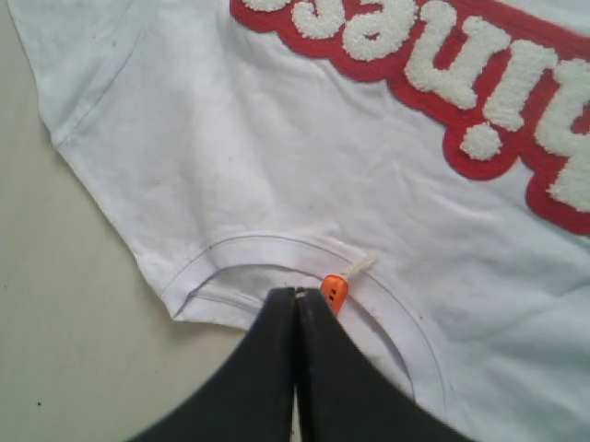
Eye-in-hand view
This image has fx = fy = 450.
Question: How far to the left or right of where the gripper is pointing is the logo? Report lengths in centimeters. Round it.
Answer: Around 10cm right.

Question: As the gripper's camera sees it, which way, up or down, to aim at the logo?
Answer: Up, toward the logo.

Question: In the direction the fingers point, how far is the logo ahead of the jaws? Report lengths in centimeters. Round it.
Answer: That'd be 15cm.

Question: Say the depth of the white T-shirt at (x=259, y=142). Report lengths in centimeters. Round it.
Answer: Roughly 29cm from the viewpoint.

